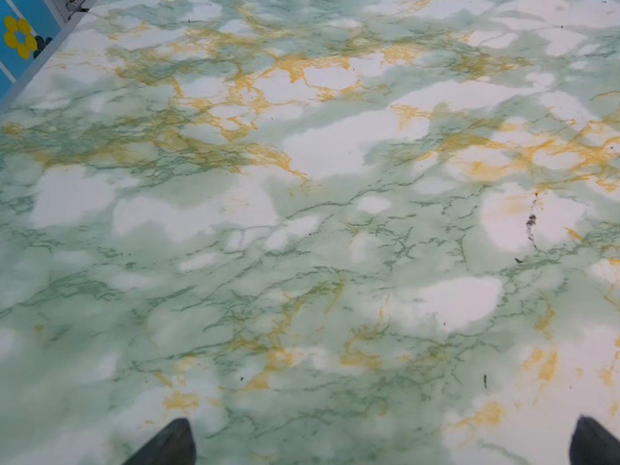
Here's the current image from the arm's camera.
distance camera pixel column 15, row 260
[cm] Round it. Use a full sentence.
Seen from the camera, pixel column 15, row 260 lies at a depth of 22 centimeters.
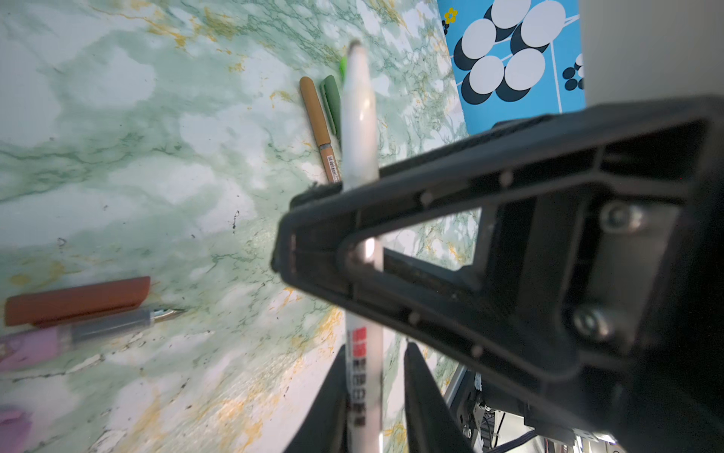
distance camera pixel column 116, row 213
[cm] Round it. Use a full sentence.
Seen from the camera, pixel column 116, row 213 lies at a depth of 13 centimeters.
